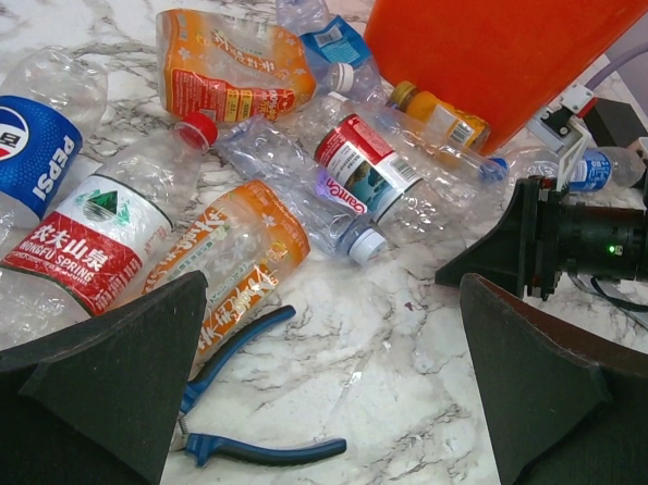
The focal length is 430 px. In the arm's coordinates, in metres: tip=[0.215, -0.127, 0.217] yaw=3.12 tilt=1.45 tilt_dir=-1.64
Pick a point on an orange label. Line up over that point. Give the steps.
Orange label: at (202, 52)
Where the gripper would land: (250, 397)
Error right in the picture ≈ -0.087 m
Error up in the picture ≈ 0.272 m
Picture right, in the arm's axes = (cos(yaw), sin(yaw)) = (cos(3.12), sin(3.12)) = (-1.000, 0.022)
Picture up, in the arm's axes = (-sin(yaw), cos(yaw)) = (-0.022, -1.000)
Move = error right × picture right + error up × picture up = -0.087 × (-1.000, 0.022) + 0.272 × (-0.022, -1.000) = (0.081, -0.274) m
Target = tip + move = (0.215, -0.127) + (0.081, -0.274) = (0.296, -0.401) m
Distance to move = √(0.081² + (-0.274)²) = 0.286 m
Already lined up (within 0.02 m)? 0.286 ≥ 0.02, so no
